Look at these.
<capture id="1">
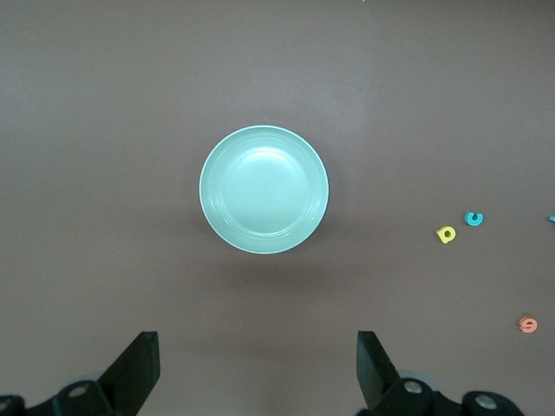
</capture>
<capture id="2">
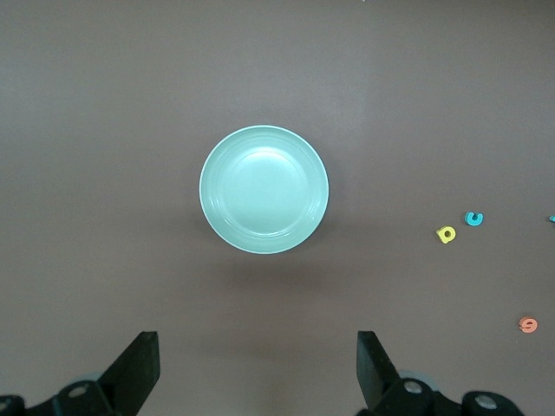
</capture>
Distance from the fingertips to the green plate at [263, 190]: 38.1 centimetres.
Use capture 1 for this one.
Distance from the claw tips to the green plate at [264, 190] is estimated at 38.1 centimetres.
